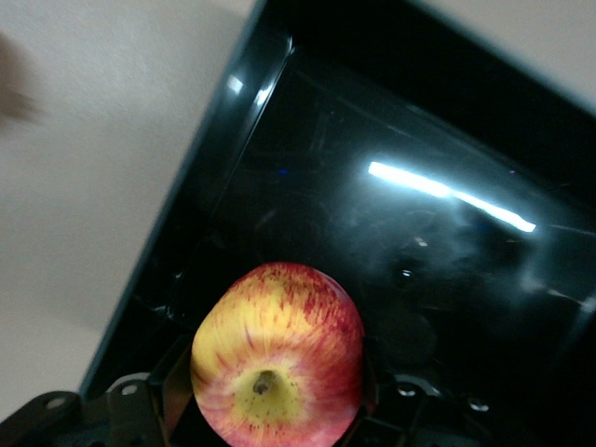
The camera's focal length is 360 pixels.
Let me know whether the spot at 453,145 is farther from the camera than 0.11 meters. Yes
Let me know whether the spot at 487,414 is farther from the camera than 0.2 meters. No
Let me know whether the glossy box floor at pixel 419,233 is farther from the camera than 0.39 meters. No
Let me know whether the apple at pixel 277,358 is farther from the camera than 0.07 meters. Yes
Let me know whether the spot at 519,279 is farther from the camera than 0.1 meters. Yes
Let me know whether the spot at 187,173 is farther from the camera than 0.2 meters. No
